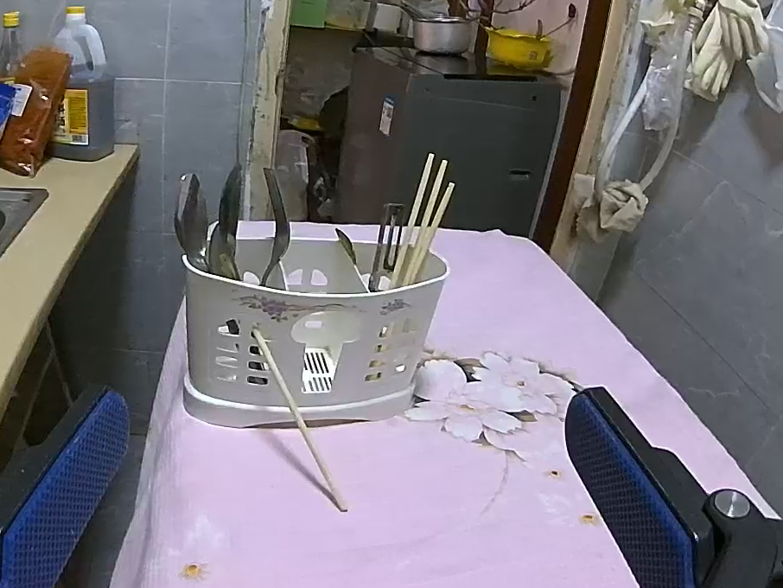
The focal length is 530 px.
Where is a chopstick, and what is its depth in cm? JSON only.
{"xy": [257, 337], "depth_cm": 34.1}
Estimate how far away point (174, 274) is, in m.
1.028
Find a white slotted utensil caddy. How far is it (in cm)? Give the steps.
Location: (344, 345)
Endpoints: (188, 332), (428, 330)
Apparent size = sqrt((428 - 188)^2 + (332 - 330)^2) = 240 px
Physical size: about 17.4 cm
Distance from the camera = focal length * physical size / apparent size = 530 * 17.4 / 240 = 38.4 cm
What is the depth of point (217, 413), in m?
0.374
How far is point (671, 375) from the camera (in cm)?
95.3
